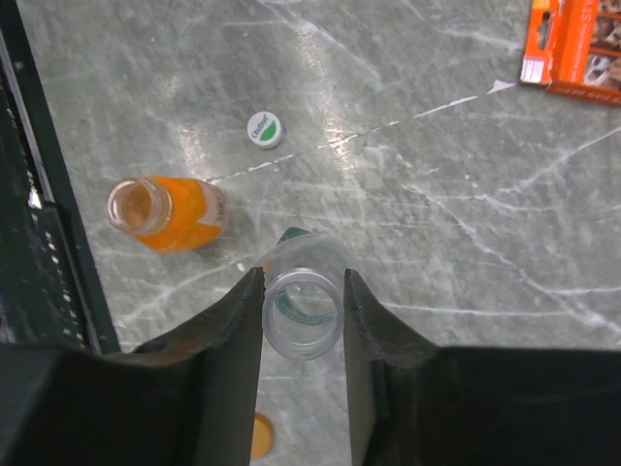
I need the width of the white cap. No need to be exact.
3 centimeters
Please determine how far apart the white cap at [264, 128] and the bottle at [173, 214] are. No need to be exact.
13 centimeters
